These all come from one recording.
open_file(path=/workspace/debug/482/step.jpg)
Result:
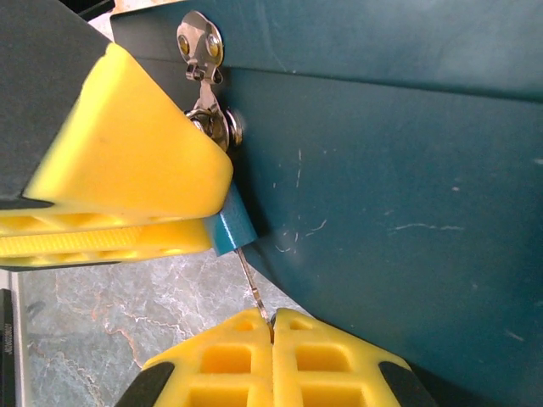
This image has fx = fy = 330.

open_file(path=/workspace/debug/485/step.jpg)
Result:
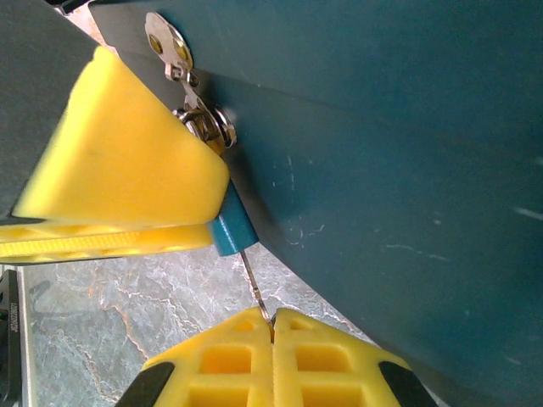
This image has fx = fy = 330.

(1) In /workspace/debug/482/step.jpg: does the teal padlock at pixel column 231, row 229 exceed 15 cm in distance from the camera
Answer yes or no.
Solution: No.
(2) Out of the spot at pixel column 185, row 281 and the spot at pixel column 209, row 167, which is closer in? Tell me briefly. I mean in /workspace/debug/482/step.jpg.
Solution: The spot at pixel column 209, row 167, it seems.
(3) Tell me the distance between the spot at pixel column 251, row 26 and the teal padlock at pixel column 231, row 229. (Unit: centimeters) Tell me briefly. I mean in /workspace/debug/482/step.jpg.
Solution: Estimated: 4.7 cm.
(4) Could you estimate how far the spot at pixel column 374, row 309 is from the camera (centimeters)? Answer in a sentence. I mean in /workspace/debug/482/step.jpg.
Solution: I'd say 6.7 cm.
